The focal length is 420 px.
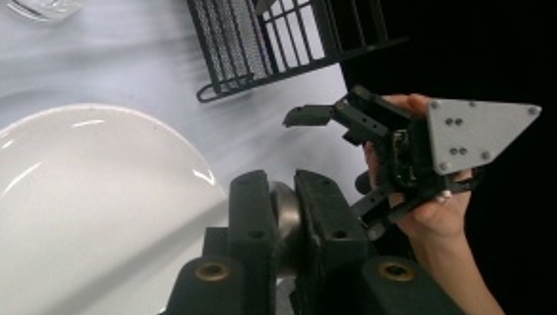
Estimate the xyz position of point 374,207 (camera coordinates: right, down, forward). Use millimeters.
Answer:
(79, 42, 350)

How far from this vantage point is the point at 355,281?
7.5 centimetres

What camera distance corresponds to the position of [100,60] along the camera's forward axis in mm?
265

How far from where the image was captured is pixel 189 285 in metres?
0.064

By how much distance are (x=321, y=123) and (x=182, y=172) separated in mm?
133

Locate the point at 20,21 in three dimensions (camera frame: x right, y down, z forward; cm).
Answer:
(-14.8, -7.8, 22.7)

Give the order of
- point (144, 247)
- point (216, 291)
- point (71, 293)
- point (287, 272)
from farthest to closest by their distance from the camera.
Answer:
point (144, 247)
point (71, 293)
point (287, 272)
point (216, 291)

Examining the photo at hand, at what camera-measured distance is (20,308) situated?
0.200 meters

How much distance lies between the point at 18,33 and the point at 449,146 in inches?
11.14

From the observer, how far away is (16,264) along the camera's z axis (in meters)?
0.202

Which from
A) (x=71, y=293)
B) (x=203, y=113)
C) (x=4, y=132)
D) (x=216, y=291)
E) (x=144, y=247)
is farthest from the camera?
(x=203, y=113)

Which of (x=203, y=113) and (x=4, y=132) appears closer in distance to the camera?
(x=4, y=132)

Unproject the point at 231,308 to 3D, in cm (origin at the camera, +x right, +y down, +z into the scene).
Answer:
(-0.7, 2.2, 6.0)

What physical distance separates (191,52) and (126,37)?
0.060m

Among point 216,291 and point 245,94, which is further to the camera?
point 245,94

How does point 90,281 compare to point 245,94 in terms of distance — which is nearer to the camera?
point 90,281

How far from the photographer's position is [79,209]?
233mm

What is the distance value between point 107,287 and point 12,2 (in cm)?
17.3

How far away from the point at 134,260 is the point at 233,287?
0.715 ft

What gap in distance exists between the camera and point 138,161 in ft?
0.866

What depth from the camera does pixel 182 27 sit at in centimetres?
32.7

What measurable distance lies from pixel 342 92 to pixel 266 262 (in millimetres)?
469

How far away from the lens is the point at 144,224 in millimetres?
267
